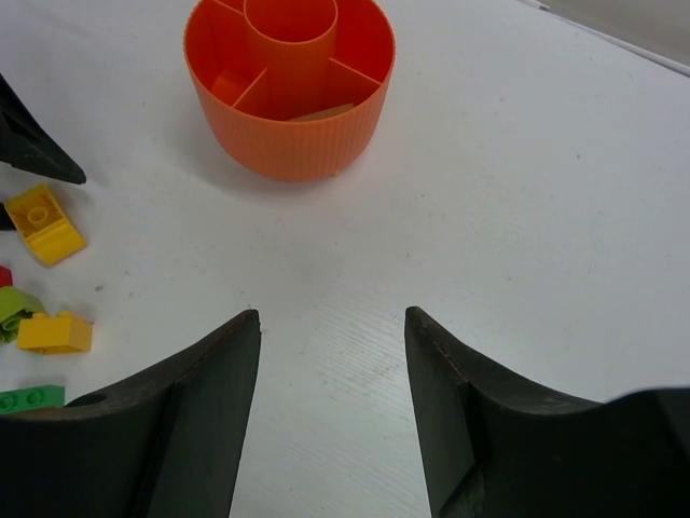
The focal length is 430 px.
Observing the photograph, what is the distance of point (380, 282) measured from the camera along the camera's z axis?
34.4 centimetres

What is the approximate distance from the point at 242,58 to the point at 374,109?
0.400 ft

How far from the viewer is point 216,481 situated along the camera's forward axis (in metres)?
0.10

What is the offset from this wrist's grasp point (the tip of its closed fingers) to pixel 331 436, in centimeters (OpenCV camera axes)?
(-0.6, 10.4, 15.0)

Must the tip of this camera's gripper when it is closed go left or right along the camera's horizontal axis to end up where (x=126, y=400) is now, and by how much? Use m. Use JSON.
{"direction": "left", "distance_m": 0.033}

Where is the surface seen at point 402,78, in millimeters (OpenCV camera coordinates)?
(55, -182, 421)

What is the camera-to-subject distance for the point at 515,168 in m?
0.40

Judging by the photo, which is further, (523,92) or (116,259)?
(523,92)

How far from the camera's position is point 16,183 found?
1.120 feet

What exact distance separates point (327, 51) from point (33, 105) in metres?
0.27

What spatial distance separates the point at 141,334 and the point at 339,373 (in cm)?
14.8

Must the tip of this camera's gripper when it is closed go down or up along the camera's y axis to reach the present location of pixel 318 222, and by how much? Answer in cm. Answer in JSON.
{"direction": "up", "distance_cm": 5.2}

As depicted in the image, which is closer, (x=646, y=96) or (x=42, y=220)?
(x=42, y=220)

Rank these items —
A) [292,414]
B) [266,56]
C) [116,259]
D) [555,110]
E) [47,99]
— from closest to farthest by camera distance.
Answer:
[266,56]
[292,414]
[116,259]
[47,99]
[555,110]

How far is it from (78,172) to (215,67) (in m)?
0.14

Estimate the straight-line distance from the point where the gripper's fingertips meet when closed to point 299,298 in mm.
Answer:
186

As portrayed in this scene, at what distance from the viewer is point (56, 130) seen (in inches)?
14.27

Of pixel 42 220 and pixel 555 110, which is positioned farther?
pixel 555 110

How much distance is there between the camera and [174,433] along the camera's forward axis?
75mm

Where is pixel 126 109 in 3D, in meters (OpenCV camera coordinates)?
(-0.197, -0.136, 0.376)

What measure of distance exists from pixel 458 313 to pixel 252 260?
0.17 meters

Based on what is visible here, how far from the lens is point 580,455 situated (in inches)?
1.71

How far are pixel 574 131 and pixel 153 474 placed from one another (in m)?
0.47

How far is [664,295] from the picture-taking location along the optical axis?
36.6cm

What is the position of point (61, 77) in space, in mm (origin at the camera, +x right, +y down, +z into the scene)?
(-259, -168, 382)

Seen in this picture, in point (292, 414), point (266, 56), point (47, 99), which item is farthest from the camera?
point (47, 99)

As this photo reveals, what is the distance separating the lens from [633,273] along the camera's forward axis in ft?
1.21
